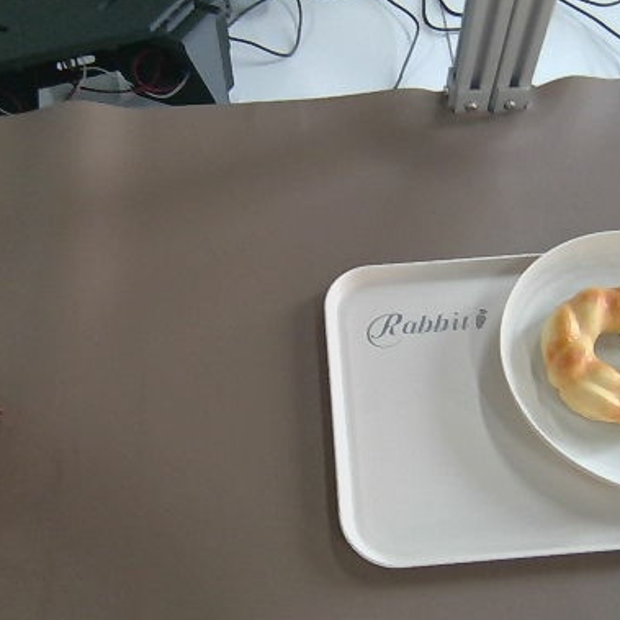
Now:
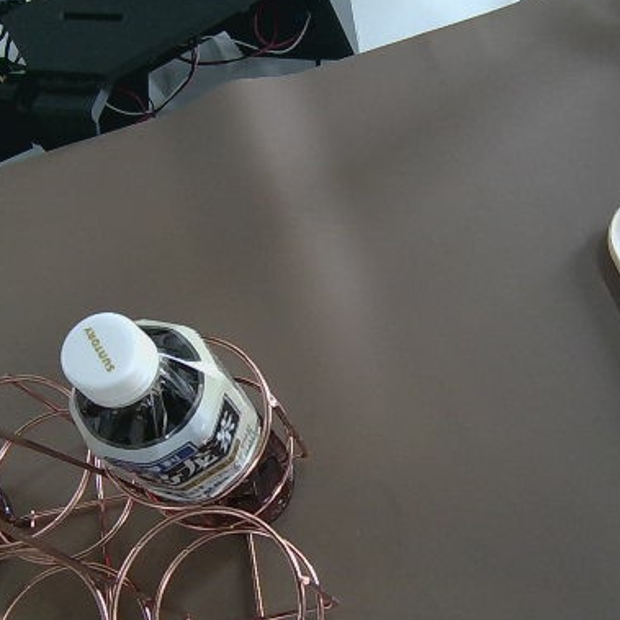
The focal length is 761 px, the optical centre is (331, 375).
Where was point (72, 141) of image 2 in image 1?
out of view
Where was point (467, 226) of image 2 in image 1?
[221, 260]
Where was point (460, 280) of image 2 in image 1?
[196, 302]
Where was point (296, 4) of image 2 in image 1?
[166, 56]
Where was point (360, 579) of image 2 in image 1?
[2, 528]
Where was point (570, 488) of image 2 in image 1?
[213, 493]
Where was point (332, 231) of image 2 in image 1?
[109, 237]
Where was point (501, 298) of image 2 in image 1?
[224, 324]
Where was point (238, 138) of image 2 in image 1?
[65, 146]
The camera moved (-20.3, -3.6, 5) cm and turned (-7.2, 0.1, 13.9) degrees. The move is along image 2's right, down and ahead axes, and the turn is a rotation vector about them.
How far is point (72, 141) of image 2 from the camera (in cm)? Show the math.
Same point in image 1: out of view, so can't triangulate
Depth ~ 58.6 cm
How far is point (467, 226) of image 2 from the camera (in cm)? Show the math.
Same point in image 1: (221, 260)
Lens distortion: small
Corrected for the turn = (221, 260) rotated by (7.2, -0.1, -13.9) degrees = (180, 192)
Disparity in x = 180 - 467 = -287 px
Pixels from centre = 180 - 331 = -151 px
Depth = (focal length * move right - pixels from centre * move ahead) / disparity = (761 * (-20.3) - (-151) * 5) / (-287) = (-15448.3 - (-755)) / (-287) = -14693.3 / (-287) = 51.2 cm
